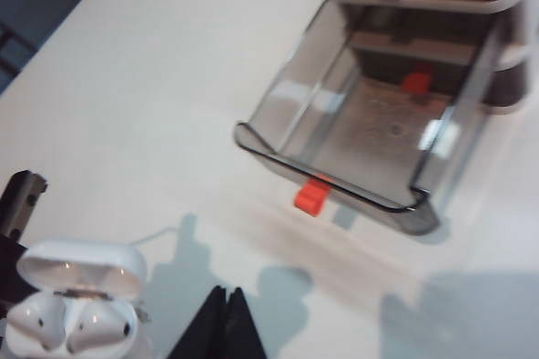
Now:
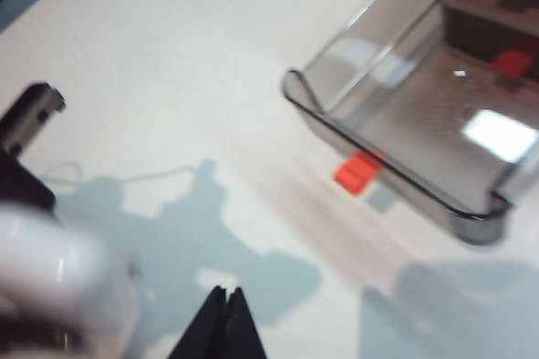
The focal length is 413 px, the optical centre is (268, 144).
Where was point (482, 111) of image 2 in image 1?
[406, 125]
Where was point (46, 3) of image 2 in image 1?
[4, 106]
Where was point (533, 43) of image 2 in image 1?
[427, 64]
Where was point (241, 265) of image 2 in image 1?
hidden
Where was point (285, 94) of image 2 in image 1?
[239, 144]
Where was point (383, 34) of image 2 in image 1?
[309, 79]
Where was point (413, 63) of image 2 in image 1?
[342, 97]
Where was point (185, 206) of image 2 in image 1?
[173, 264]
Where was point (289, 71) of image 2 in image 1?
[238, 124]
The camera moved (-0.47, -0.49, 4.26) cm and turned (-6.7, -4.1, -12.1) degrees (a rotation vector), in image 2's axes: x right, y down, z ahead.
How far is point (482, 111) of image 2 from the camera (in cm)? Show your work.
Same point in image 1: (406, 125)
Lens distortion: small
Without the rotation = (406, 125) rotated by (6.7, 4.1, 12.1) degrees = (447, 109)
Shift in x = 447 - 482 = -35 px
Pixels from centre = 447 - 268 = 179 px
Depth = (focal length * move right - pixels from centre * move ahead) / shift = (413 * (-0.47) - 179 * 4.26) / (-35) = (-194.11 - 762.54) / (-35) = -956.65 / (-35) = 27.3 cm
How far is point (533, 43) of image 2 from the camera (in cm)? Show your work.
Same point in image 1: (427, 64)
Lens distortion: small
Without the rotation = (427, 64) rotated by (6.7, 4.1, 12.1) degrees = (486, 50)
Shift in x = 486 - 533 = -47 px
Pixels from centre = 486 - 268 = 218 px
Depth = (focal length * move right - pixels from centre * move ahead) / shift = (413 * (-0.47) - 218 * 4.26) / (-47) = (-194.11 - 928.68) / (-47) = -1122.79 / (-47) = 23.9 cm
